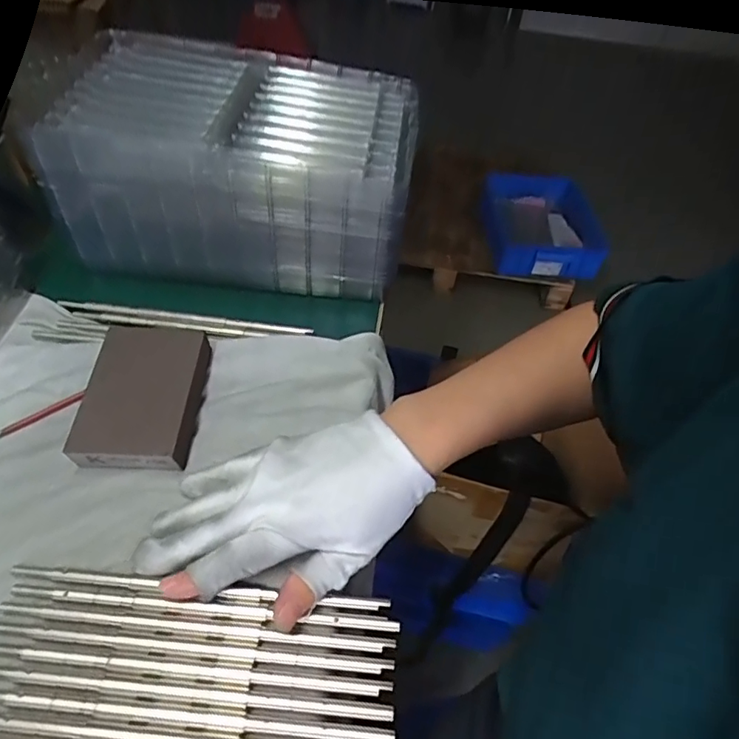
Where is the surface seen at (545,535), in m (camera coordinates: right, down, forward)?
(0.199, 0.188, 0.597)

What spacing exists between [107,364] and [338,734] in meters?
0.268

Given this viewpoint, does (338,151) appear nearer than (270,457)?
No

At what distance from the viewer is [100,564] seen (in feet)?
1.001

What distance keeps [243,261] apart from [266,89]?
0.146 metres

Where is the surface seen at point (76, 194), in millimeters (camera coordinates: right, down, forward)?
(-228, -136, 410)

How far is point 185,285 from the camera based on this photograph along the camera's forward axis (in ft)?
1.536

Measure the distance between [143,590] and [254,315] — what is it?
0.252m

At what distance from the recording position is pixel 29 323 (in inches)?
16.72

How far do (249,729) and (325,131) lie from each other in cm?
40.0

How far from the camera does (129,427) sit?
34.6 centimetres

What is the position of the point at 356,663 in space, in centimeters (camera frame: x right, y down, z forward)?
(-0.7, 15.4, 27.5)

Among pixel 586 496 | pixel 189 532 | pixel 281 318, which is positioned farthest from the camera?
pixel 586 496

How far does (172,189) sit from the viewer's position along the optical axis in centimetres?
39.2

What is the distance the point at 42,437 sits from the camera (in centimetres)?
36.0

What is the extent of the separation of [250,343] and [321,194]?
123mm

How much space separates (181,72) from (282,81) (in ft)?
0.278

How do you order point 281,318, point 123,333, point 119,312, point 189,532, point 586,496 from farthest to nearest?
point 586,496
point 281,318
point 119,312
point 123,333
point 189,532

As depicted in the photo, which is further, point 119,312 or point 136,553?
point 119,312

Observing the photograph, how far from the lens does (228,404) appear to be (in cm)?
38.3

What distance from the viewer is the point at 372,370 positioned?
0.411m

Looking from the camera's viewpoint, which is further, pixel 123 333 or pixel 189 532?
pixel 123 333

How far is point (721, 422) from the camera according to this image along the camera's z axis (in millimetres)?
209
